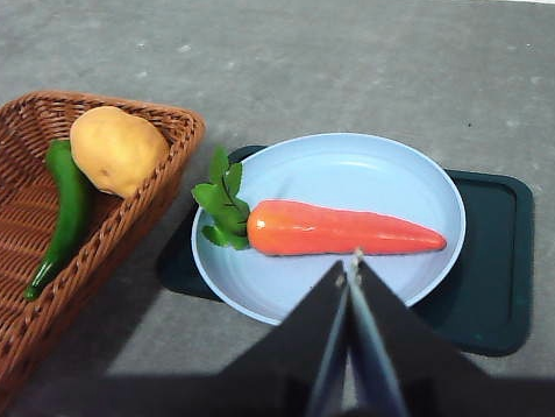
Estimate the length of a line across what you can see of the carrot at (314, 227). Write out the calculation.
Actual span ≈ 12.3 cm
Edge pixels: (247, 227), (422, 227)
Span in the image = 422 - 247 = 175 px
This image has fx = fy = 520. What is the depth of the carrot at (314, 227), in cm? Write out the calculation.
Distance = focal length * actual span / span in the image = 520 * 12.3 / 175 = 36.5 cm
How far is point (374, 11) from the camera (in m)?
0.708
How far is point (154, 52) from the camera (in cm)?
65.8
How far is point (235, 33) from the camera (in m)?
0.684
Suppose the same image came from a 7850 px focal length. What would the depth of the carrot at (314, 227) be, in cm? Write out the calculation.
Distance = focal length * actual span / span in the image = 7850 * 12.3 / 175 = 551.7 cm
